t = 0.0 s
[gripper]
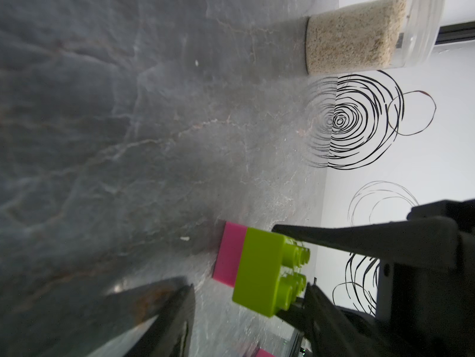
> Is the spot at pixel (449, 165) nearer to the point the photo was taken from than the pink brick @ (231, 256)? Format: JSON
{"answer": false}
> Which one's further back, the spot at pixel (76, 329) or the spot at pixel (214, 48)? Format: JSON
{"answer": "spot at pixel (214, 48)"}
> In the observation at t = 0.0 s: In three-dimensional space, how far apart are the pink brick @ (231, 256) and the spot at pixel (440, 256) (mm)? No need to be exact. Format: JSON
{"answer_mm": 95}
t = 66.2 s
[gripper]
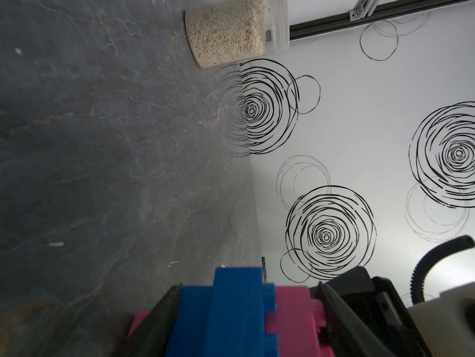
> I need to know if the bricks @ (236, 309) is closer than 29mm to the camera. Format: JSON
{"answer": false}
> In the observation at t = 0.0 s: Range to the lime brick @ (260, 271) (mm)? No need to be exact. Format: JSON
{"answer_mm": 85}
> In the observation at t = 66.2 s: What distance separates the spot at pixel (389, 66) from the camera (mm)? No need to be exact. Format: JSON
{"answer_mm": 621}
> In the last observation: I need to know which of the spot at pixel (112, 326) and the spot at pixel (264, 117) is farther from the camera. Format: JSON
{"answer": "spot at pixel (264, 117)"}
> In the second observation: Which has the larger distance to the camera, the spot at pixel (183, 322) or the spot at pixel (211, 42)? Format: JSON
{"answer": "spot at pixel (211, 42)"}
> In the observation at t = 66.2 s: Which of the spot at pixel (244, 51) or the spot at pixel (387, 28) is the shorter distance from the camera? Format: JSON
{"answer": "spot at pixel (244, 51)"}
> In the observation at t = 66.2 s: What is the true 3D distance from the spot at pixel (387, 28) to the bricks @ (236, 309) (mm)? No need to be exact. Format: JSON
{"answer_mm": 882}
